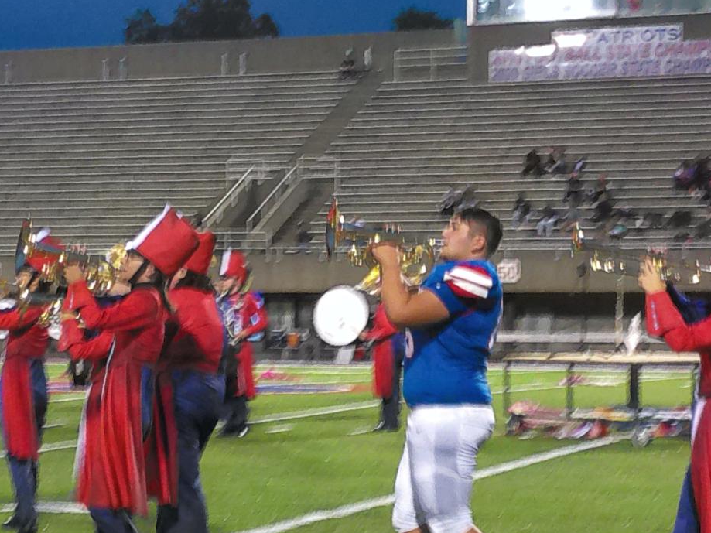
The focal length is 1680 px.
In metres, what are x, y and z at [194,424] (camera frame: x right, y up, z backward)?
(-0.73, -0.71, -7.55)

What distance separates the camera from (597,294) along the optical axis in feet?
107

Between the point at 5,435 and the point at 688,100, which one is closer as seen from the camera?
the point at 5,435

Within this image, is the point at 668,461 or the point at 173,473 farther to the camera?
the point at 668,461

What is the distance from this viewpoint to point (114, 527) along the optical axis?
655 centimetres

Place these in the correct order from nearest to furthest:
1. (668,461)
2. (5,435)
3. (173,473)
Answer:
(173,473) → (5,435) → (668,461)

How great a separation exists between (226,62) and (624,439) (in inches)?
1235

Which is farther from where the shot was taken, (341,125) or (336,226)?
(341,125)

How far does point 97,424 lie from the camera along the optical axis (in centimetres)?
654

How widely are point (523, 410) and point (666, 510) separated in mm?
5390

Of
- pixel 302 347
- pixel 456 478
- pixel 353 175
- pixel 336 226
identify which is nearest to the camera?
pixel 456 478

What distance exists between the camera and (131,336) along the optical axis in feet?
21.7

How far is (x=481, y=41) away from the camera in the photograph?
4101cm

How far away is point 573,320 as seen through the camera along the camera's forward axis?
1289 inches

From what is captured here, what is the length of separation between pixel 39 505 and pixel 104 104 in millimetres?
34784

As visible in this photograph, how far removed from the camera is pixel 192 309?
7.48 meters

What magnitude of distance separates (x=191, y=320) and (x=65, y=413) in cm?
1062

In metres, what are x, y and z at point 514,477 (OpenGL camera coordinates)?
(1.09, -1.45, -11.58)

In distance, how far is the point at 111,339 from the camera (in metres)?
6.61

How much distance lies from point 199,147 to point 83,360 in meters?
33.6

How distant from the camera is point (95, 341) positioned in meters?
6.60

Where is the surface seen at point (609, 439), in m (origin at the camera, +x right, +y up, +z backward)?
(2.18, -1.50, -14.60)

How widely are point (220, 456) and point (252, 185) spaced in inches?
982
